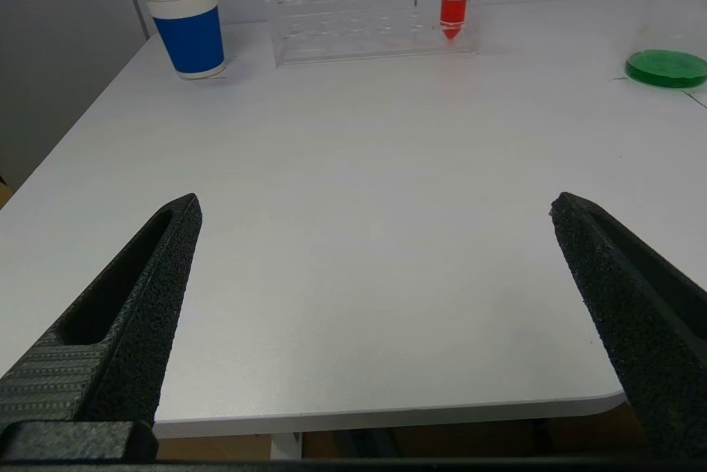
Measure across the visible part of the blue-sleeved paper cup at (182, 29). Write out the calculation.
Physical size ≈ 6.6 cm
Edges: (159, 32), (219, 25)
Apparent size = √((219 − 159)² + (32 − 25)²) = 60 px
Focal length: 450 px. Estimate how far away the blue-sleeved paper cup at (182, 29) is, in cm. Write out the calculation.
Distance = focal length × physical size ÷ apparent size = 450 × 6.6 ÷ 60 = 49.5 cm
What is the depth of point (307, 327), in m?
0.25
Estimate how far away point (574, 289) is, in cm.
25.8
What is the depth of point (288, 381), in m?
0.23
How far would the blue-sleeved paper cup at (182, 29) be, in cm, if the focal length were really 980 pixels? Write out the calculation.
Distance = focal length × physical size ÷ apparent size = 980 × 6.6 ÷ 60 = 107.8 cm
